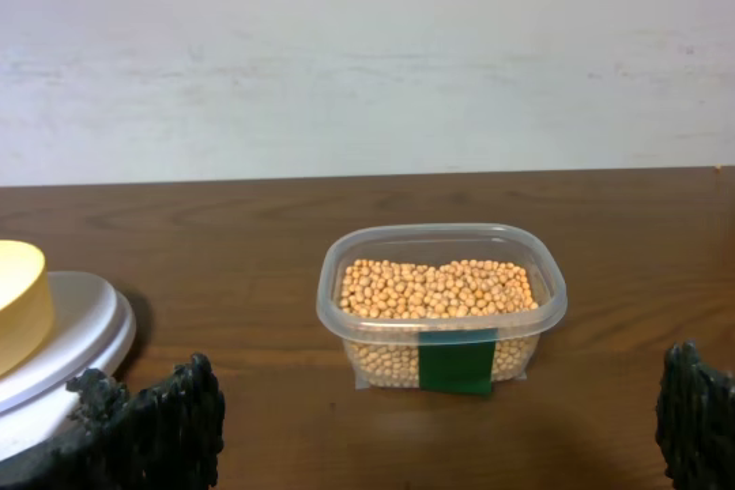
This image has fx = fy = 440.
> How far is it, along the gripper's heading, from the fingertips to the yellow scoop @ (23, 290) in m? Tell me briefly.
0.147 m along the approach axis.
> Distance from the jaw tips to the green label @ (453, 361) along the approach axis in m? Tell me briefly.
About 0.147 m along the axis.
> Which direction and how far sideways to align the fingertips with the yellow scoop @ (23, 290) in m? Tell me briefly.
Looks like 0.238 m to the left.
> lateral offset of the green label @ (453, 361) from the gripper fingers in m? Tell me briefly.
Something like 0.014 m to the right.
